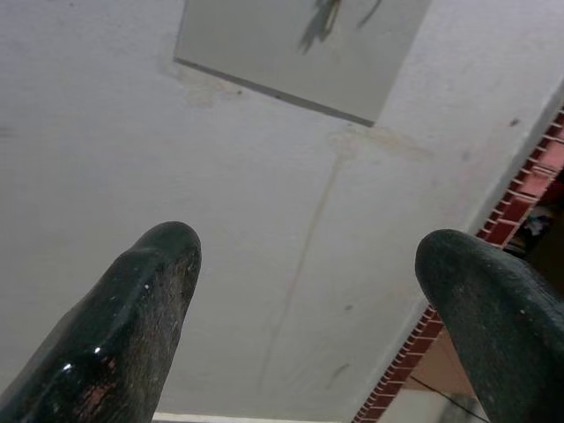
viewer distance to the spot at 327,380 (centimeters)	84.8
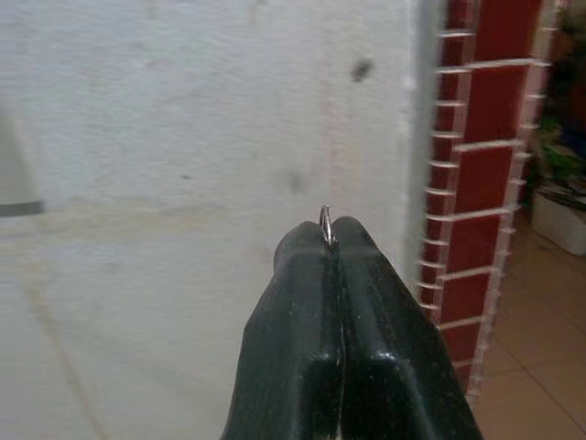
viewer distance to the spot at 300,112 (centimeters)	24.2
